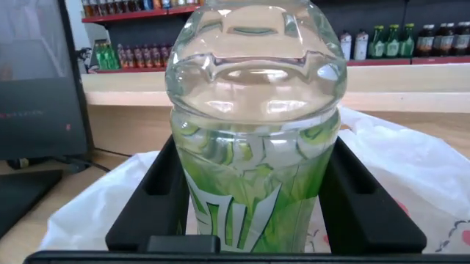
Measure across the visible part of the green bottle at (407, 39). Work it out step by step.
Physical span ≈ 20.4 cm
Edges: (405, 57), (410, 24)
Apparent span = sqrt((410 - 405)^2 + (57 - 24)^2) = 33 px
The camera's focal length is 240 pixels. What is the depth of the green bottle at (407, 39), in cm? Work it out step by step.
Distance from the camera = focal length * physical span / apparent span = 240 * 20.4 / 33 = 148.4 cm
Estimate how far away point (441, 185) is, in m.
0.173
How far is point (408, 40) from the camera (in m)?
1.454
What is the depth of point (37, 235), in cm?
35.0
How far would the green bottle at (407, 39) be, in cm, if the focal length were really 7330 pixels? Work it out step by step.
Distance from the camera = focal length * physical span / apparent span = 7330 * 20.4 / 33 = 4531.3 cm
